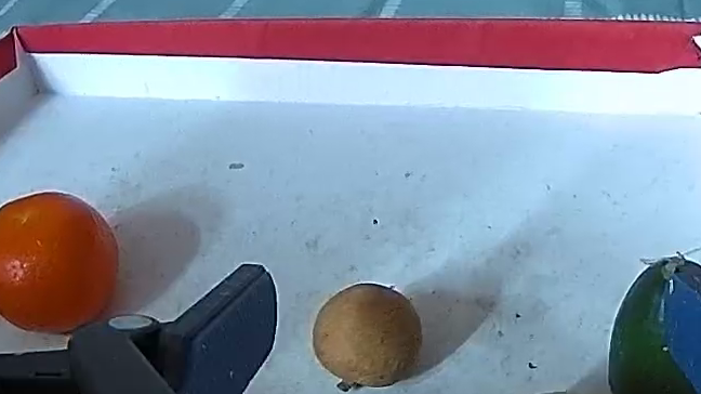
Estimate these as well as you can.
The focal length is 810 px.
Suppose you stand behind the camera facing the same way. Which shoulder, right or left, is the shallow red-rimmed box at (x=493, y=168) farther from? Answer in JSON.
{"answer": "left"}
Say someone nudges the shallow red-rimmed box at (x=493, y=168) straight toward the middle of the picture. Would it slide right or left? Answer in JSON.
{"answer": "left"}
